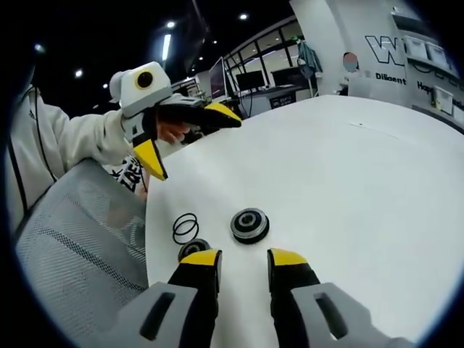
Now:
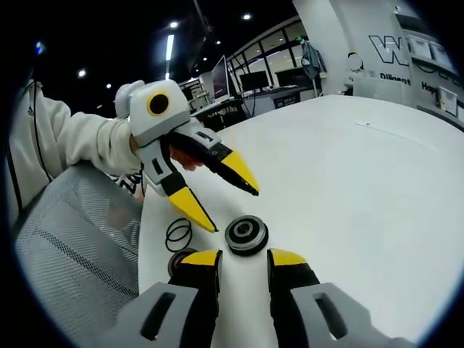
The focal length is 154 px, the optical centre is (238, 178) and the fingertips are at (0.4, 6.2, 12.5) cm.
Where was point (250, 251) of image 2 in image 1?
[254, 239]
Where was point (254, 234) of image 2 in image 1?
[256, 224]
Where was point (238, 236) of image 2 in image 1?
[242, 226]
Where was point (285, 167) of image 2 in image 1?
[282, 164]
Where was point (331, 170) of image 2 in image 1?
[326, 168]
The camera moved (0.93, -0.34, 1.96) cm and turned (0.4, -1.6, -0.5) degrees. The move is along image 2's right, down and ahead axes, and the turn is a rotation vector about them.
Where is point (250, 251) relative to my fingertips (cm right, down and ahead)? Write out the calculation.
Same point in image 1: (254, 239)
Lens distortion: too large to triangulate
Depth by eye ≈ 13.4 cm
Right of the camera ≈ 1.2 cm
Down from the camera ≈ 6.9 cm
From the fingertips = (right, down, depth) − fingertips = (1.2, 6.9, 13.4) − (0.4, 6.2, 12.5) = (0.8, 0.7, 0.9) cm
Between the fingers? maybe
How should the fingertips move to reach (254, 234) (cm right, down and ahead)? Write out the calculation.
Same point in image 1: (256, 224)
Lens distortion: small
Without the rotation = (256, 224) rotated by (-0.4, 1.6, 0.5) degrees = (260, 226)
Disparity in y = 226 − 234 = -8 px, too small to triangulate
Depth by eye ≈ 13.9 cm
Right of the camera ≈ 1.5 cm
Down from the camera ≈ 5.3 cm
From the fingertips = (right, down, depth) − fingertips = (1.5, 5.3, 13.9) − (0.4, 6.2, 12.5) = (1.1, -0.9, 1.4) cm
Between the fingers? maybe
